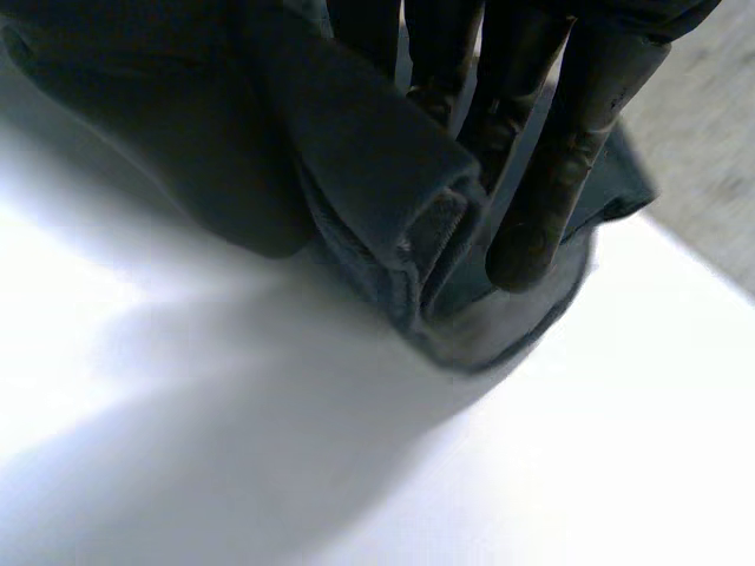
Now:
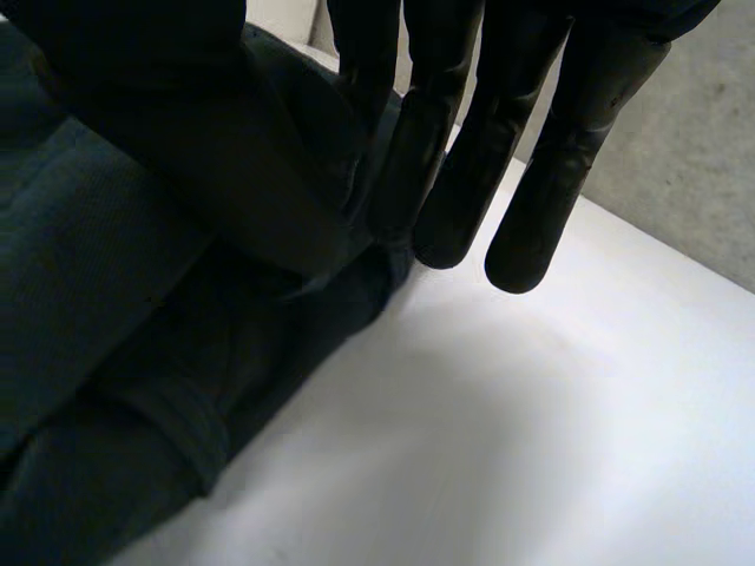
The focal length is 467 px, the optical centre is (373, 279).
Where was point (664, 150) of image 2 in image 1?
[640, 109]
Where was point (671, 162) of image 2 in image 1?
[644, 122]
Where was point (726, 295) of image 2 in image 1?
[672, 253]
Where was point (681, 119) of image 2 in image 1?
[660, 81]
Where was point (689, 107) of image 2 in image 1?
[670, 70]
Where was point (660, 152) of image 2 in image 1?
[635, 111]
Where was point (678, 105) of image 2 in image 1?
[661, 66]
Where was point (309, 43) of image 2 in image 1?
out of view
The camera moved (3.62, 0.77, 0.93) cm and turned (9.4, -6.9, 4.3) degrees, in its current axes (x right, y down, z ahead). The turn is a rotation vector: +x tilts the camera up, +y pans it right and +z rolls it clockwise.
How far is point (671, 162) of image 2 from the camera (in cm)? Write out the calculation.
Same point in image 1: (644, 122)
Lens distortion: small
With the camera's turn undone = (644, 122) rotated by (-9.4, 6.9, -4.3) degrees = (700, 172)
Parallax in x = 700 − 671 = 29 px
Pixels from centre = 700 − 373 = 327 px
Depth = (focal length × move right − pixels from centre × move ahead) ÷ parallax = (467 × 3.62 − 327 × 0.93) ÷ 29 = (1690.54 − 304.11) ÷ 29 = 1386.43 ÷ 29 = 47.8 cm
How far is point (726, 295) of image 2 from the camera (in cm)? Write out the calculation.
Same point in image 1: (672, 253)
Lens distortion: small
With the camera's turn undone = (672, 253) rotated by (-9.4, 6.9, -4.3) degrees = (758, 304)
Parallax in x = 758 − 726 = 32 px
Pixels from centre = 758 − 373 = 385 px
Depth = (focal length × move right − pixels from centre × move ahead) ÷ parallax = (467 × 3.62 − 385 × 0.93) ÷ 32 = (1690.54 − 358.05) ÷ 32 = 1332.49 ÷ 32 = 41.6 cm
